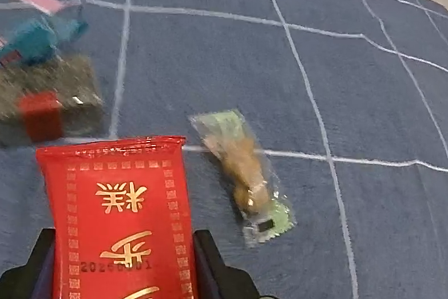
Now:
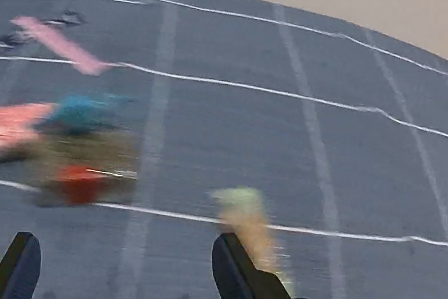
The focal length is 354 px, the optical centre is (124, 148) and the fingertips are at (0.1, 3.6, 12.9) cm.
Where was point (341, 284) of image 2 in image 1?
[340, 213]
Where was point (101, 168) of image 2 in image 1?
[62, 96]
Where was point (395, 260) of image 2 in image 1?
[397, 187]
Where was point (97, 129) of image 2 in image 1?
[56, 55]
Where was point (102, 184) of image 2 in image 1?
[65, 113]
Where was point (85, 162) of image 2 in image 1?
[45, 92]
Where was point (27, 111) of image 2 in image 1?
out of view
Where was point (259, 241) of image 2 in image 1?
[247, 167]
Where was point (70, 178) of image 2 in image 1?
[30, 110]
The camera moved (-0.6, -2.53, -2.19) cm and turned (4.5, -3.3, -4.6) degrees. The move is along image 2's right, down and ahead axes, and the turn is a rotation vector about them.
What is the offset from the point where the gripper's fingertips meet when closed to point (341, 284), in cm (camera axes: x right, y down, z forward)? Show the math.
Same point in image 1: (340, 213)
Lens distortion: too large to triangulate
Depth by eye ≈ 17.1 cm
Right of the camera ≈ 13.0 cm
Down from the camera ≈ 8.2 cm
Offset = (right, down, depth) - fingertips = (13.0, 8.2, 17.1) - (0.1, 3.6, 12.9) = (12.9, 4.6, 4.2) cm
Is that point where the fingertips would close? no
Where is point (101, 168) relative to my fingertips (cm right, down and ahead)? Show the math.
Same point in image 1: (62, 96)
Lens distortion: small
Without the rotation = (62, 96) rotated by (-4.5, 3.3, 4.6) degrees = (86, 121)
Parallax in y = 121 - 168 = -47 px
Pixels from centre = 121 - 148 = -27 px
Depth = (focal length × move down - pixels from centre × move ahead) / parallax = (354 × (-2.53) - (-27) × (-2.19)) / (-47) = (-895.62 - 59.13) / (-47) = -954.75 / (-47) = 20.3 cm
Right of the camera = (x - centre x) × depth / focal length = (101 - 124) × 20.3 / 354 = -1.3 cm
Down from the camera = (y - centre y) × depth / focal length = (168 - 148) × 20.3 / 354 = 1.1 cm
Offset = (right, down, depth) - fingertips = (-1.3, 1.1, 20.3) - (0.1, 3.6, 12.9) = (-1.4, -2.5, 7.4) cm
Is that point where the fingertips would close? no
